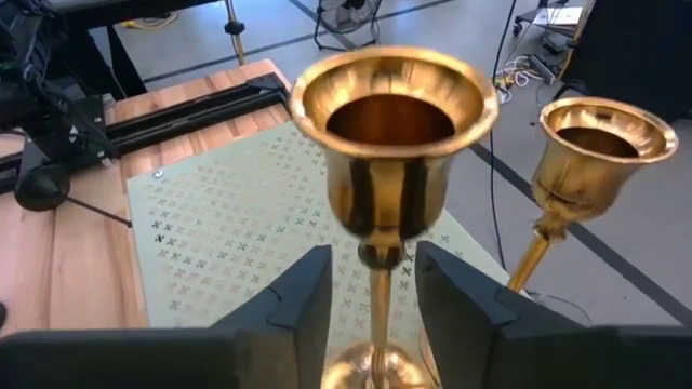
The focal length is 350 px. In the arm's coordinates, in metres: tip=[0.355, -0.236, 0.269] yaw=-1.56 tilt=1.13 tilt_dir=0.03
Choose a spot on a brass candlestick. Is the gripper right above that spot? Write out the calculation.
Brass candlestick: at (388, 174)
Going straight down, the gripper lands at: (371, 384)
Error right in the image ≈ 0.000 m
Error up in the image ≈ -0.015 m, ignoring height (the point only appears above the landing spot because of the viewpoint)
Image right, in the arm's axes = (cos(yaw), sin(yaw)) = (cos(-1.56), sin(-1.56)) = (0.011, -1.000)
Image up, in the arm's axes = (-sin(yaw), cos(yaw)) = (1.000, 0.011)
Move = error right × image right + error up × image up = 0.000 × (0.011, -1.000) + (-0.015) × (1.000, 0.011) = (-0.015, 0.000) m
Goal = tip + move = (0.355, -0.236) + (-0.015, 0.000) = (0.340, -0.236) m
Length of the move = √((-0.015)² + 0.000²) = 0.015 m
Lined up (within 0.02 m)? 0.015 < 0.02, so yes
